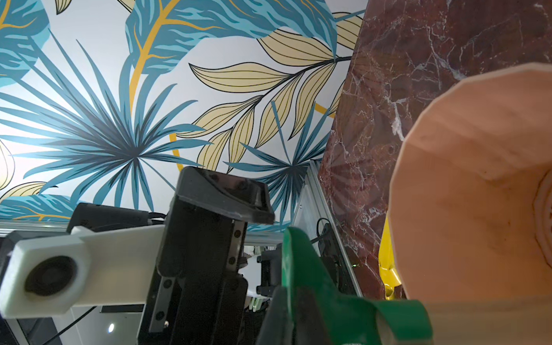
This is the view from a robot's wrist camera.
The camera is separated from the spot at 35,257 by 14.5 cm.
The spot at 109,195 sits 75.0 cm from the camera.
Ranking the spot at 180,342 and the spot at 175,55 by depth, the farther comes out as the spot at 175,55.
